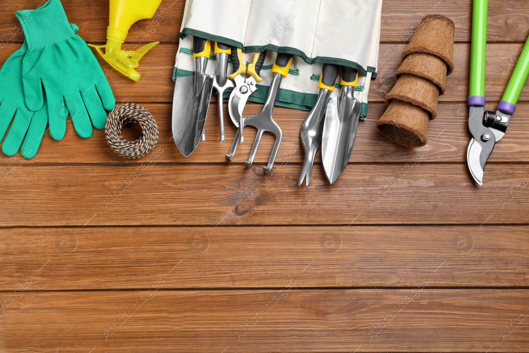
Prompt: distance camera the roll of twine
I need it in cm.
Response: 61.2

Prompt: camera to the spot at pixel x=368, y=115 distance pls
I need it in cm.
Response: 64.9

Prompt: What's the depth of the pruning shears at x=243, y=81 in this frame in cm?
Response: 62.9

Prompt: Let me check the distance from the fiber plant pot at x=434, y=39 to the narrow blade trowel at x=192, y=101. I need it in cm.
Response: 35.8

Prompt: What's the distance to the narrow blade trowel at x=192, y=101 from the camera position in cm?
Response: 62.8

Prompt: The fiber plant pot at x=434, y=39 is how far from the camera in cm?
Response: 60.7

Prompt: How far away does the spot at pixel x=346, y=54 sit from the point where this was shot in cm?
Response: 62.0

Prompt: What's the z-distance of the spot at pixel x=129, y=251 from the camera in cm?
Response: 62.0

